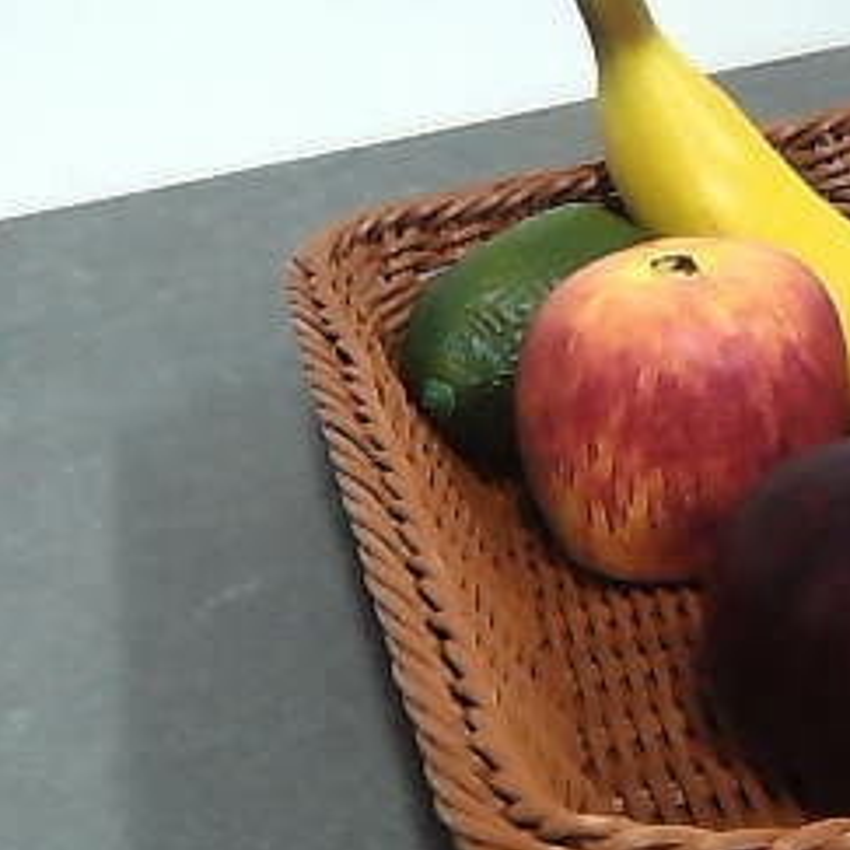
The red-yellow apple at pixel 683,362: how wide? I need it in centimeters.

Roughly 6.6cm.

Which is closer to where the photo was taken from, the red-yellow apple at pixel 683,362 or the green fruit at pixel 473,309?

Pretty sure it's the red-yellow apple.

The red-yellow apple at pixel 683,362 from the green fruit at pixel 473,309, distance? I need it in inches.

Approximately 3.1in.

